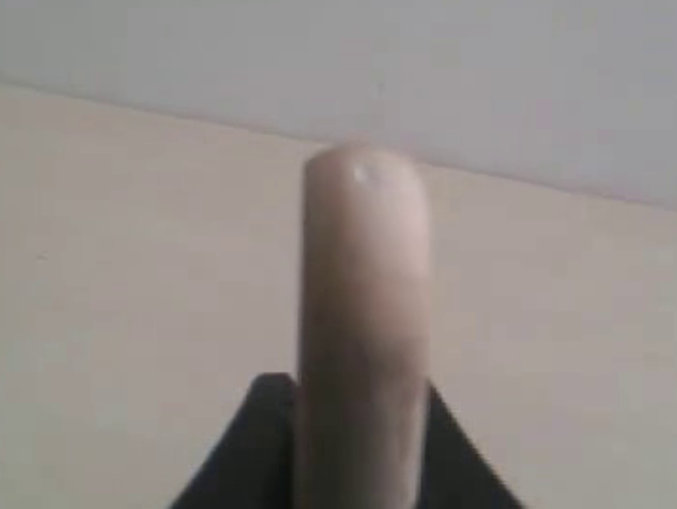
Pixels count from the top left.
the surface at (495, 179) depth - 55.2 cm
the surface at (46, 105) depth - 52.4 cm
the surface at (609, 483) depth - 36.8 cm
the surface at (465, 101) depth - 53.1 cm
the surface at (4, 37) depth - 51.8 cm
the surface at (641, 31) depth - 50.3 cm
